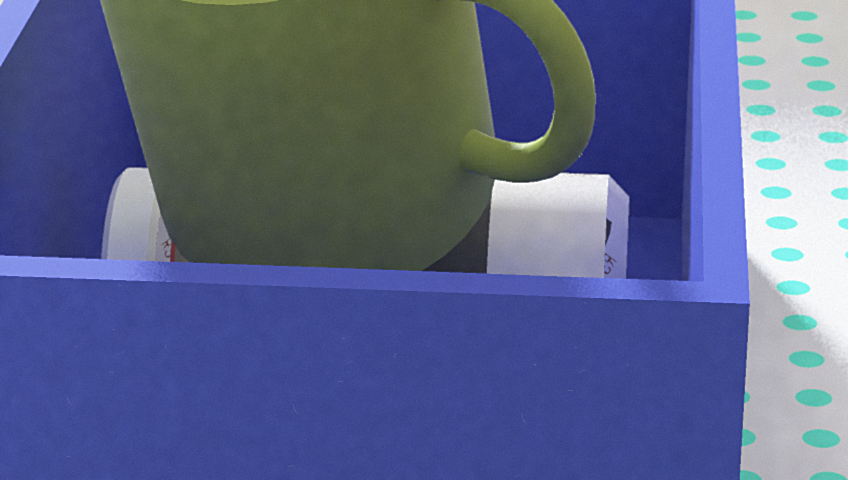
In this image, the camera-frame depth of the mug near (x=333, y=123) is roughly 25.5 inches.
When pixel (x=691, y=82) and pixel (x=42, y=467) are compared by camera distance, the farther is pixel (x=691, y=82).
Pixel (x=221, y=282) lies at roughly 23.6 inches from the camera.
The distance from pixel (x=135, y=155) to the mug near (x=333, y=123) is 10.7 inches.
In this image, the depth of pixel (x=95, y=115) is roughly 33.1 inches.
